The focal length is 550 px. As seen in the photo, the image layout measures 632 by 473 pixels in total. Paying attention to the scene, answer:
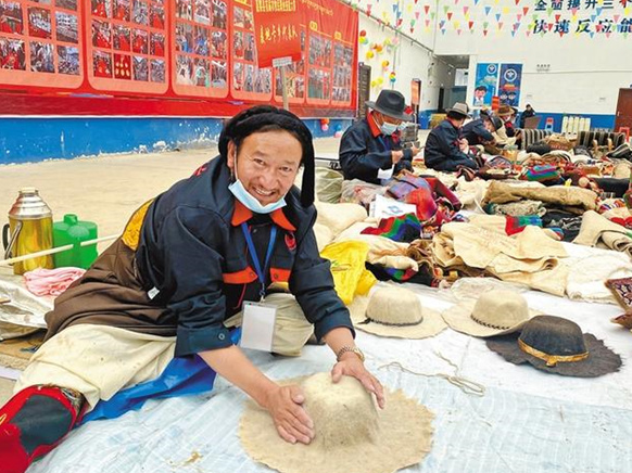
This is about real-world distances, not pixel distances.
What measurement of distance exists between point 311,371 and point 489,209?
322 cm

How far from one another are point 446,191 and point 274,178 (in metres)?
3.46

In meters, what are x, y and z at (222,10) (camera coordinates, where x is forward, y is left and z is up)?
(9.94, 1.69, 4.08)

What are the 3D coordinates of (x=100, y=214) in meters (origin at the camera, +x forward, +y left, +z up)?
(4.51, 1.76, 0.18)

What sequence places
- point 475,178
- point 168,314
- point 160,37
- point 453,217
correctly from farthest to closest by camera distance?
point 160,37
point 475,178
point 453,217
point 168,314

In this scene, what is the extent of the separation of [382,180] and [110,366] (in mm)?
3299

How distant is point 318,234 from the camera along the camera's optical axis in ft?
10.7

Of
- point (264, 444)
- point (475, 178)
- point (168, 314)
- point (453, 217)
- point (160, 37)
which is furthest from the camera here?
point (160, 37)

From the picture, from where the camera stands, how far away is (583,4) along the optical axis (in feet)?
65.1

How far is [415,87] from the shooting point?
2230 cm

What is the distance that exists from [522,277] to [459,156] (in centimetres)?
350

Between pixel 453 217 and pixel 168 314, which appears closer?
pixel 168 314

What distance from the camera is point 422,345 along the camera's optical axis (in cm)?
223

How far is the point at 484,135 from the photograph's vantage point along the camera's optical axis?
8.58m

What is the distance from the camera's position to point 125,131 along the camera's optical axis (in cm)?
836

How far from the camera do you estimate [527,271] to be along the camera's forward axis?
3165 mm

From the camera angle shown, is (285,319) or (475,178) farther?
(475,178)

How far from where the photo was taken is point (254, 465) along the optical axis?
139 cm

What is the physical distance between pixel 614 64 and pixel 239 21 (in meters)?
16.6

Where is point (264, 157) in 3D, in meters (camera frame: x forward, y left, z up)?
(1.55, 0.14, 0.22)

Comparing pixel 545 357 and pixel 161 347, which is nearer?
pixel 161 347

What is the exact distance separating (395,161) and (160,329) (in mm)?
3061

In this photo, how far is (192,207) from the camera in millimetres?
1550
